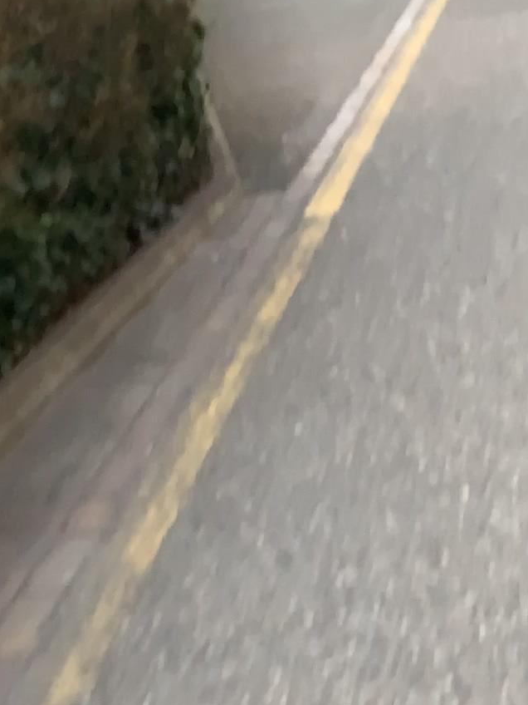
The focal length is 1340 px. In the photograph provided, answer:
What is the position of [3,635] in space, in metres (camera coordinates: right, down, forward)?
(-0.53, 0.58, 2.83)

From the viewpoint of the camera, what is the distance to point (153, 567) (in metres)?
2.94

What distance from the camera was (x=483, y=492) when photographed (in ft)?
9.37

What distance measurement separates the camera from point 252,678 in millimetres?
2451

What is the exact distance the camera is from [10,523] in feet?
10.8

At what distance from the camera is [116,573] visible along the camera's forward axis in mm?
2954

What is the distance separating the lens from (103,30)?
4.46 meters

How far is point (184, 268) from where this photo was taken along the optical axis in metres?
4.75

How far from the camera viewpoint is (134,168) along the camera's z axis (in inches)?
187

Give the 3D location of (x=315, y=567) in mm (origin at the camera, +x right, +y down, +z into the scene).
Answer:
(106, 438, 2753)

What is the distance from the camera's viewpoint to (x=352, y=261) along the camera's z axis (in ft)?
14.8
